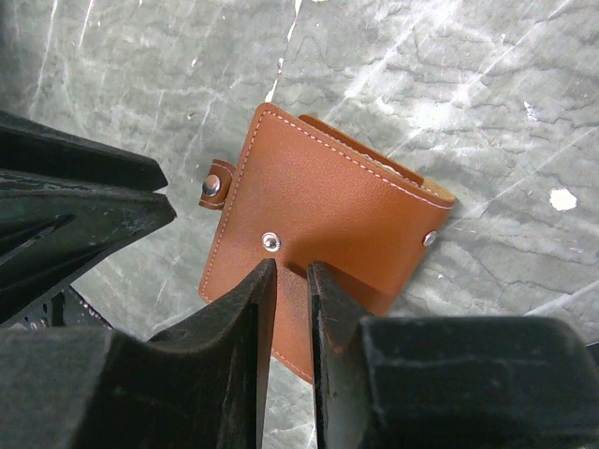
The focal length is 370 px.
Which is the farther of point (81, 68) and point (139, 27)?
point (81, 68)

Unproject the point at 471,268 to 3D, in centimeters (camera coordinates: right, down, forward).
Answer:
(6.1, 1.7, 13.6)

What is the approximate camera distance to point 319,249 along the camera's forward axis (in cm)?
14.6

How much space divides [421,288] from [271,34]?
122 millimetres

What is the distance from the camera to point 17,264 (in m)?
0.118

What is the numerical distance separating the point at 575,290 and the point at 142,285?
0.236 meters

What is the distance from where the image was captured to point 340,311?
89mm

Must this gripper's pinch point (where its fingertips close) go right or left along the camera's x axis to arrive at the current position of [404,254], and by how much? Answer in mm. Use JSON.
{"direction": "right", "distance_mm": 38}

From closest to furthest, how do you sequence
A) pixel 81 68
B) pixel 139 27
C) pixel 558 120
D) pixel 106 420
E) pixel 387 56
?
1. pixel 106 420
2. pixel 558 120
3. pixel 387 56
4. pixel 139 27
5. pixel 81 68

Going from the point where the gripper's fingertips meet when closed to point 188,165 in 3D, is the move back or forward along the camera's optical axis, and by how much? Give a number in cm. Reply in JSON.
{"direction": "forward", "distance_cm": 4.7}

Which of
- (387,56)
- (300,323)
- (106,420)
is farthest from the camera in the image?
(300,323)

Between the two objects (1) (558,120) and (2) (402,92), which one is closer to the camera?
(1) (558,120)

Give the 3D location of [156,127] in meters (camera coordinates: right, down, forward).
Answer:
(-0.083, -0.052, 0.203)

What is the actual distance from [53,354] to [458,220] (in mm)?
128

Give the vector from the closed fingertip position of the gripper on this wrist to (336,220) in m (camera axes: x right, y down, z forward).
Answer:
(0.014, -0.017, -0.010)

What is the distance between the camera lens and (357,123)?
144 millimetres

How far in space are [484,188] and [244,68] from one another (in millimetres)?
113

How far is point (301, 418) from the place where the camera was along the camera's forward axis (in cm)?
20.0

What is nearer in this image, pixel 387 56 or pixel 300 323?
pixel 387 56

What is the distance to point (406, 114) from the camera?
134mm

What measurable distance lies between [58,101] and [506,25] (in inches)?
10.42

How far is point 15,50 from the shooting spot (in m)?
0.256

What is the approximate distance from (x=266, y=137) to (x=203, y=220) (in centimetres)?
7.9

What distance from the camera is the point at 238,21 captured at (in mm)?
160

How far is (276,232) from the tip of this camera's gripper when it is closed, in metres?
0.016

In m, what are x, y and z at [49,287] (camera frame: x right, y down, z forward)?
(-0.091, 0.023, 0.129)

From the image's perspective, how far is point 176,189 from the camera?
206 millimetres
